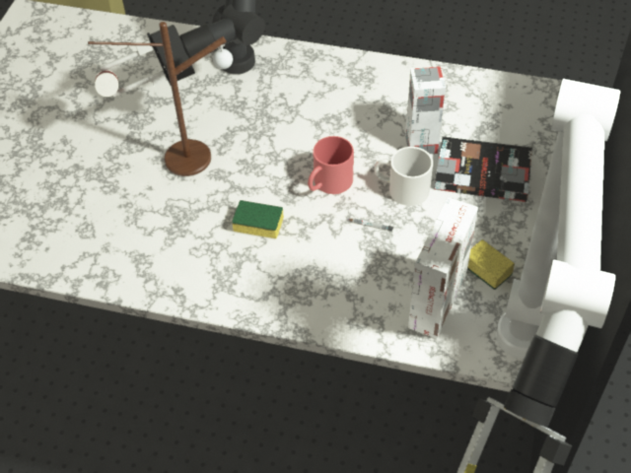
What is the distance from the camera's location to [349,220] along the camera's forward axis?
2.011 m

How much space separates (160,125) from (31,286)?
0.492 meters

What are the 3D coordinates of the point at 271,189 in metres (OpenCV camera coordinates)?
(-0.094, -0.101, 2.072)

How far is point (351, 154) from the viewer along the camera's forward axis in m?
2.038

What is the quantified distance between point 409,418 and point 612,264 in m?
1.054

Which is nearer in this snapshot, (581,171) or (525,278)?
(581,171)

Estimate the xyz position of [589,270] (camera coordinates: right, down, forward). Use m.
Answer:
(0.354, 0.044, 1.245)

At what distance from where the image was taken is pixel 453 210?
1747 millimetres

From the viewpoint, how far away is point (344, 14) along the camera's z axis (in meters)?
3.681

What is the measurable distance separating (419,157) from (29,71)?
98.0cm

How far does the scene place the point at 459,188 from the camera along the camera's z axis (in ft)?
6.701

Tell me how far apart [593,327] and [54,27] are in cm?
149.1

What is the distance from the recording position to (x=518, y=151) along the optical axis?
6.850 ft

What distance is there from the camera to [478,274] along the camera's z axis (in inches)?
75.24

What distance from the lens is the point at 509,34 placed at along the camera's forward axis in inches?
141.29

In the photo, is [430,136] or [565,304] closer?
[565,304]
